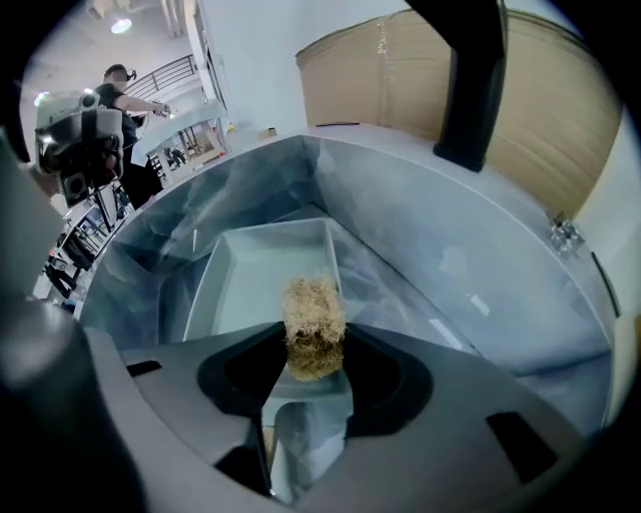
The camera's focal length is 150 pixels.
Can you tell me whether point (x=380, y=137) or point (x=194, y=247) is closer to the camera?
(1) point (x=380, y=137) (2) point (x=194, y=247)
(1)
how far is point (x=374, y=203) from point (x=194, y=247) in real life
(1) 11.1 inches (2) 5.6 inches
(1)
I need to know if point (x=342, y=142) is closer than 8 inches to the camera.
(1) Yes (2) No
(1)
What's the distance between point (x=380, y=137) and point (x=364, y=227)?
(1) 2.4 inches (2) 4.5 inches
(2)
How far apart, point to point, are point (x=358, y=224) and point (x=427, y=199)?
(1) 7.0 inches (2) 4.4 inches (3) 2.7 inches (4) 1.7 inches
(2)
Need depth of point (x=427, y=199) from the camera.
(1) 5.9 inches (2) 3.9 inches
(2)
